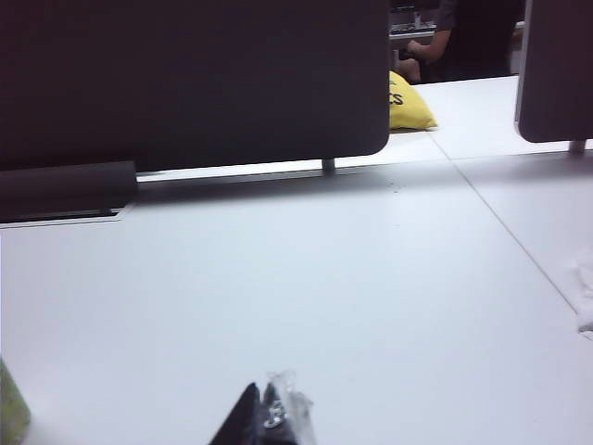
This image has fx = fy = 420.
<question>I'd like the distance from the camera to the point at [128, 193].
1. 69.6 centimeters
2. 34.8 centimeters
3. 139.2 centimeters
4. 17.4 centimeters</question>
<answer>1. 69.6 centimeters</answer>
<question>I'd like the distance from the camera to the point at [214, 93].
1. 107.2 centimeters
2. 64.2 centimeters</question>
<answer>2. 64.2 centimeters</answer>
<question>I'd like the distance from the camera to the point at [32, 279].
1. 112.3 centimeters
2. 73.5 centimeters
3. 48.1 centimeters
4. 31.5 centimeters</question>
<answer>3. 48.1 centimeters</answer>
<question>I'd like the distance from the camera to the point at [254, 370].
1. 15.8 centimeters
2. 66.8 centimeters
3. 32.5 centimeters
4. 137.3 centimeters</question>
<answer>3. 32.5 centimeters</answer>
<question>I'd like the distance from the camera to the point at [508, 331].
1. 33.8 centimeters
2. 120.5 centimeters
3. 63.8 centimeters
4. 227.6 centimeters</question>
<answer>1. 33.8 centimeters</answer>
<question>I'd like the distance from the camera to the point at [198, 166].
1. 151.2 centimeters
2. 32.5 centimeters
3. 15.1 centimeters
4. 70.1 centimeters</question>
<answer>4. 70.1 centimeters</answer>
